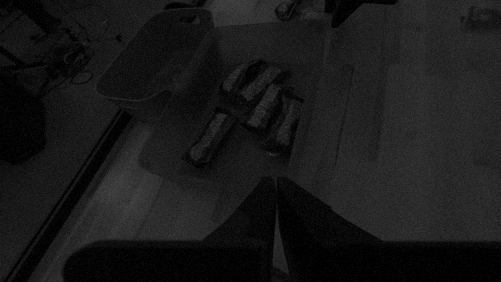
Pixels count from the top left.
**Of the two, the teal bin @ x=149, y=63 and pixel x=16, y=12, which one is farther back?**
The more distant is pixel x=16, y=12.

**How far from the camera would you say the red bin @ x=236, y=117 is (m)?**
About 0.367m from the camera.

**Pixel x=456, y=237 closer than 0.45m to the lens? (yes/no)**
Yes.

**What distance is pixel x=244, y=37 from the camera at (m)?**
0.401m.

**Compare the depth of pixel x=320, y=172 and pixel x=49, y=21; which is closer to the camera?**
Pixel x=320, y=172 is in front.

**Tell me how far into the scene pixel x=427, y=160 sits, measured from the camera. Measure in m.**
0.270m, roughly.

